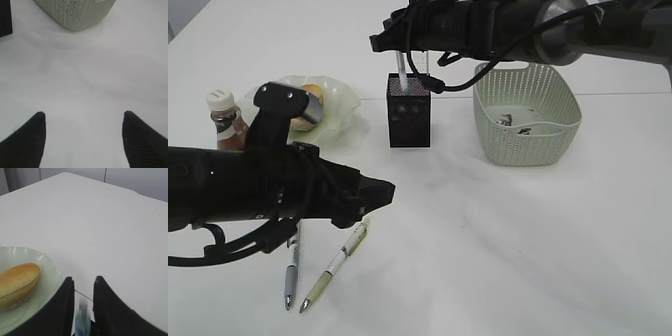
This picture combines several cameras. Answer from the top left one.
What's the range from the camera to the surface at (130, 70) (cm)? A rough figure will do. I'd say 35 cm.
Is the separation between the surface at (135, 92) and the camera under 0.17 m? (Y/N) N.
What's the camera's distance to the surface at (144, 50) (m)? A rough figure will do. It's about 0.40 m away.
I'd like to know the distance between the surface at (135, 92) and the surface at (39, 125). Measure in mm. approx 253 mm
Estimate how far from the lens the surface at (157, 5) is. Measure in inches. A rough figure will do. I'd estimate 22 in.
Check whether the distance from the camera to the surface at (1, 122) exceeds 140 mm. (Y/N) Y.
